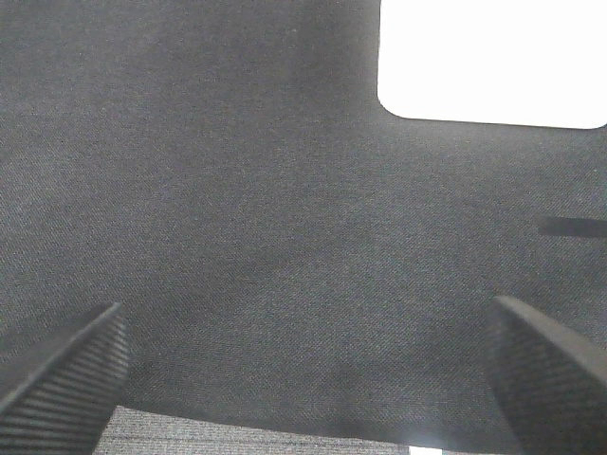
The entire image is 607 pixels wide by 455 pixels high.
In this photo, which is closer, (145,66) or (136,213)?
(136,213)

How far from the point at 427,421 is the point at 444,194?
189 millimetres

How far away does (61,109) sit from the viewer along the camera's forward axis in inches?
19.01

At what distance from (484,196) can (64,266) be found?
0.354m

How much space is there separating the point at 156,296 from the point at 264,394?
11.3cm

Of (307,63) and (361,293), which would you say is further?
(307,63)

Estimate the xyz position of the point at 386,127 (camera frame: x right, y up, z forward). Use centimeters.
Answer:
(8.1, 8.2, 46.4)

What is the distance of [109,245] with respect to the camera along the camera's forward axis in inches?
15.47

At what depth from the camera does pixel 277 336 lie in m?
0.348

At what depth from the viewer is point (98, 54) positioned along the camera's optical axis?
52.9cm

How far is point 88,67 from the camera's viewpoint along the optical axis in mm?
517

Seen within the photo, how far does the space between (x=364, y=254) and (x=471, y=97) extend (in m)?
0.193

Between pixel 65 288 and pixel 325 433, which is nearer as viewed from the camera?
pixel 325 433

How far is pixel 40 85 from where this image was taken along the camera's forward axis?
50.2 centimetres

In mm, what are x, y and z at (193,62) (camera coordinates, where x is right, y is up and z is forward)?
(-121, 164, 523)

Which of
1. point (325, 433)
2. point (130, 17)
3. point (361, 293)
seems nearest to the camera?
point (325, 433)

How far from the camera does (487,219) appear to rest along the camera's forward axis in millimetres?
402

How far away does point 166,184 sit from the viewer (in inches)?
16.84

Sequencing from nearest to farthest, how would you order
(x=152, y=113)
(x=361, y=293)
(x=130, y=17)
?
(x=361, y=293) < (x=152, y=113) < (x=130, y=17)

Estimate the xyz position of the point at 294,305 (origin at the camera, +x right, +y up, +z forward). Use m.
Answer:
(-0.007, -0.072, 0.361)

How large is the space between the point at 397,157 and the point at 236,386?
0.802ft

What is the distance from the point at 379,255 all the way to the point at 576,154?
0.703ft

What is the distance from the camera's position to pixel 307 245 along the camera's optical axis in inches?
15.36
